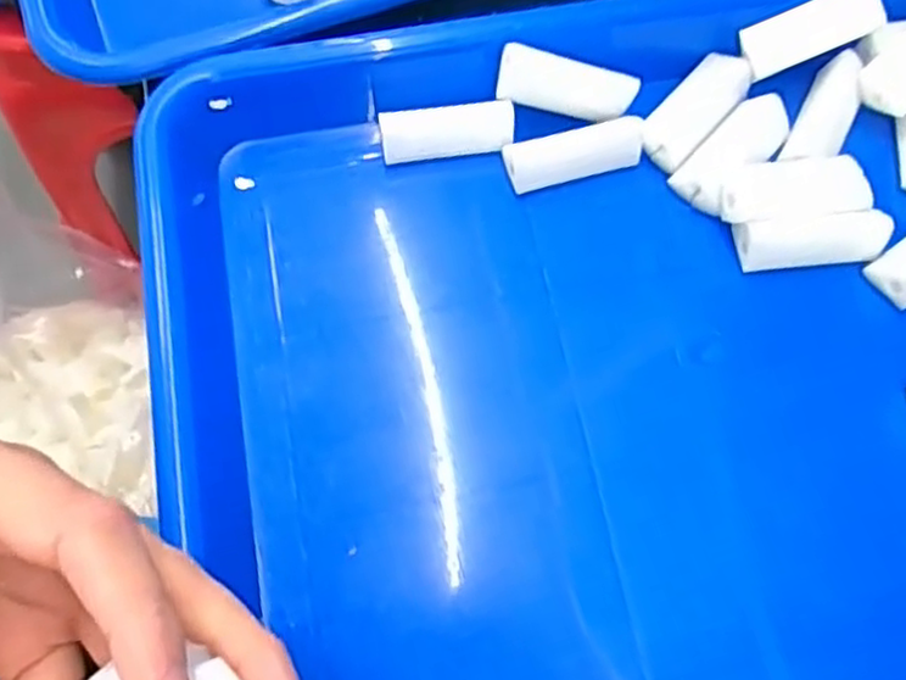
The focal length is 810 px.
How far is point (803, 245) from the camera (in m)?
0.259
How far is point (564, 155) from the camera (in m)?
0.273
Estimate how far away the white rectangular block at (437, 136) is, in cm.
28.0
